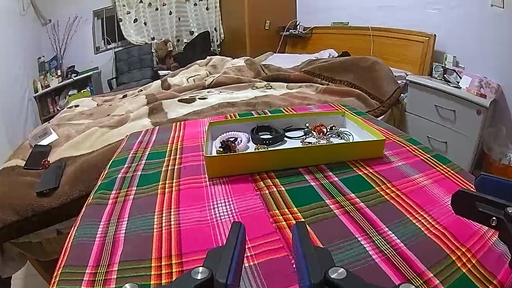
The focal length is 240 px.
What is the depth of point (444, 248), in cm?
18.4
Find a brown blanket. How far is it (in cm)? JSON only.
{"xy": [92, 128], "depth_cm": 63.9}
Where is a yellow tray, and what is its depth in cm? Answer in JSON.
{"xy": [367, 145], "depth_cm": 34.1}
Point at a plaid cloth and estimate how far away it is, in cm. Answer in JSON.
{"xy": [149, 223], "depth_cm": 23.3}
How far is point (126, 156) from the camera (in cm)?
37.6
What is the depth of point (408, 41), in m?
1.093
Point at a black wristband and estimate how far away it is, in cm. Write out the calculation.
Location: (276, 133)
Endpoints: (250, 135), (284, 135)
Size in pixels = 284 − 250 = 34 px
Real size ≈ 5.8 cm
Depth = focal length × real size ÷ size in pixels = 240 × 5.8 ÷ 34 = 40.9 cm
